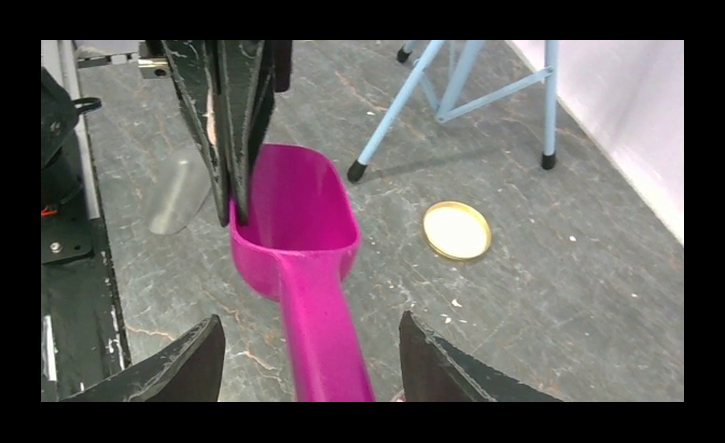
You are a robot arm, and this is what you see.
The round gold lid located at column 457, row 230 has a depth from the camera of 23 inches.
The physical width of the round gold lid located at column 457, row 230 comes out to 3 inches.
